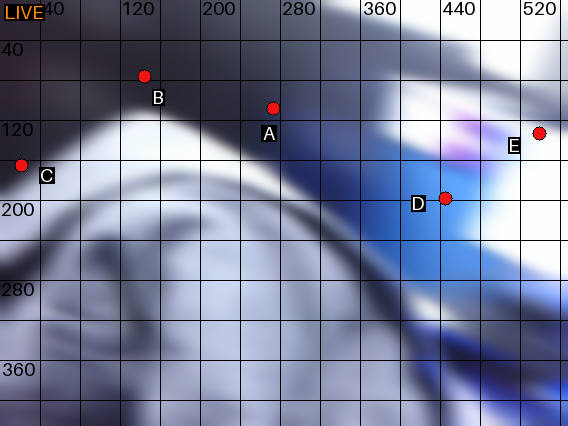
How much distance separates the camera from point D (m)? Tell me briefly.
The distance from the camera to point D is 0.803m.
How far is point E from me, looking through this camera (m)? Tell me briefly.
The camera is separated from point E by 0.721m.
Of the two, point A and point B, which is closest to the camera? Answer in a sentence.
Point A and point B differ in depth, and the closer of them is point B.
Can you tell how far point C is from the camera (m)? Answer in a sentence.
From the look of it, point C is 0.370m from the camera.
